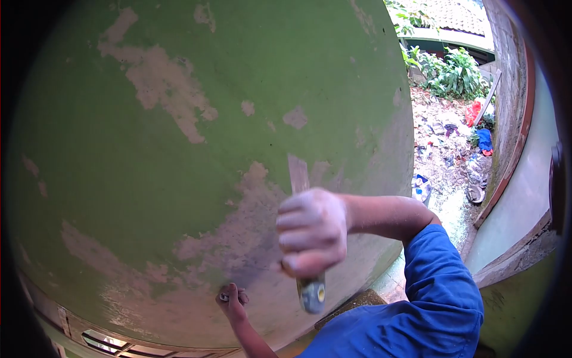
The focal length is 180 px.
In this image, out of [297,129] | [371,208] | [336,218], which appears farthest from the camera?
[297,129]

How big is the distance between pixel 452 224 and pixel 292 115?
202.6 cm

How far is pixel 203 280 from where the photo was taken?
1.103 feet

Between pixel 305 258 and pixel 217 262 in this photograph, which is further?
pixel 217 262

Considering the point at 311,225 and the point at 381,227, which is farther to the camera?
the point at 381,227

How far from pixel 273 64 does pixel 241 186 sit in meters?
0.189

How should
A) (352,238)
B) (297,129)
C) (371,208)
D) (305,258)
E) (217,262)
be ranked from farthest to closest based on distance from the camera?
1. (352,238)
2. (217,262)
3. (297,129)
4. (371,208)
5. (305,258)

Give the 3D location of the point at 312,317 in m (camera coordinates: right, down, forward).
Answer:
(0.180, 0.819, 0.942)

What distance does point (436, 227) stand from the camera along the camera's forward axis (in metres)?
0.232

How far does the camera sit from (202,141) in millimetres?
217

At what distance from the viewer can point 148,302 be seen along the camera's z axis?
288mm

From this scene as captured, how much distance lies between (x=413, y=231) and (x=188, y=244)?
15.59 inches

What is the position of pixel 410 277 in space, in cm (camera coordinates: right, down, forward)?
(20.7, 14.6, 22.1)

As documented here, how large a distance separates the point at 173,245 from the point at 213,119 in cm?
22.1

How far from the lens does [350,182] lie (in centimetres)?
41.3

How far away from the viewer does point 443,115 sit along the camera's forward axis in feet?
6.482

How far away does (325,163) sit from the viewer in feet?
1.131

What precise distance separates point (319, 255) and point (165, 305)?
0.438 m

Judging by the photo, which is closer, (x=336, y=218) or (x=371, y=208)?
(x=336, y=218)

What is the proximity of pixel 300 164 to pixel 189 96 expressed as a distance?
0.173 m

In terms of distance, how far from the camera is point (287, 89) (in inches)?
9.31

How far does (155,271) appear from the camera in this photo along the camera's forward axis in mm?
265

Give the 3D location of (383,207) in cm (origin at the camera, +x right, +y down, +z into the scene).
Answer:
(14.5, 2.9, 24.0)
